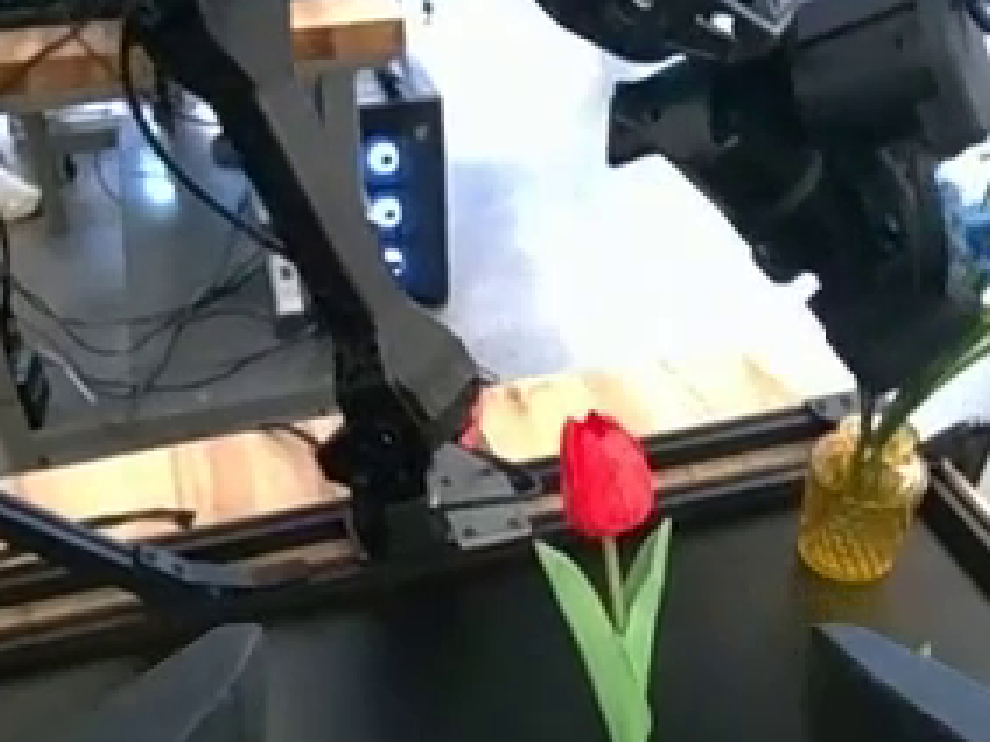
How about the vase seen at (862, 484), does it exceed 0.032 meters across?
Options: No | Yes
Yes
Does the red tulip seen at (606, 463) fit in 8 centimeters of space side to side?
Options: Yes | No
Yes
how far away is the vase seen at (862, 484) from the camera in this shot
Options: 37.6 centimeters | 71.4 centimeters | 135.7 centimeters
71.4 centimeters
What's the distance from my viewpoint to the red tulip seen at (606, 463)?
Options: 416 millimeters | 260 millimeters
416 millimeters
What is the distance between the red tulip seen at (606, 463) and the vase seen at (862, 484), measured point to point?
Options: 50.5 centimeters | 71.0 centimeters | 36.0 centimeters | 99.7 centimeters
36.0 centimeters
